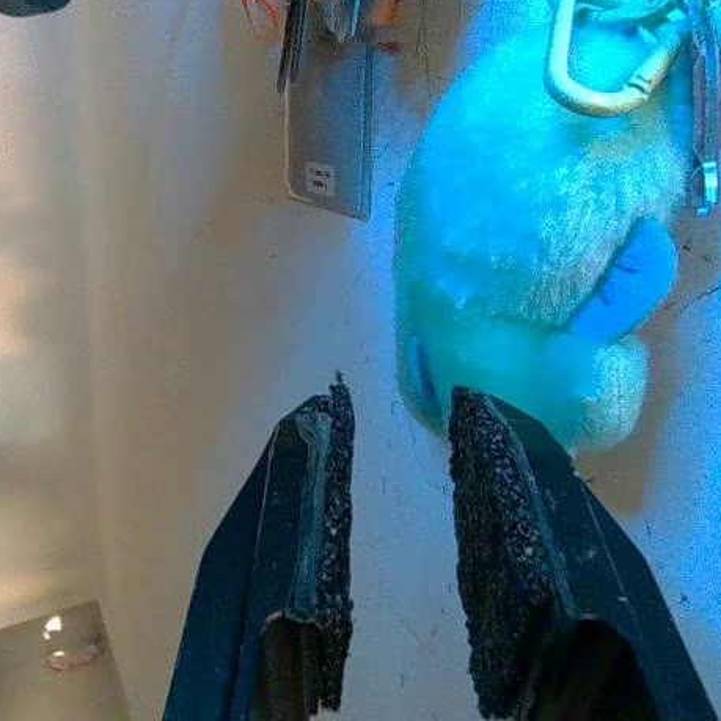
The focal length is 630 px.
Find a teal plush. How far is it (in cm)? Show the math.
Pixel: (534, 258)
Edges: (398, 216), (675, 255)
Apparent size = sqrt((675 - 398)^2 + (255 - 216)^2) = 280 px
Actual size: about 5.9 cm
Depth = focal length * actual size / apparent size = 630 * 5.9 / 280 = 13.3 cm
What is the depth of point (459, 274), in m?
0.134
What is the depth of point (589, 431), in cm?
13.1
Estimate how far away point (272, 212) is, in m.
0.305
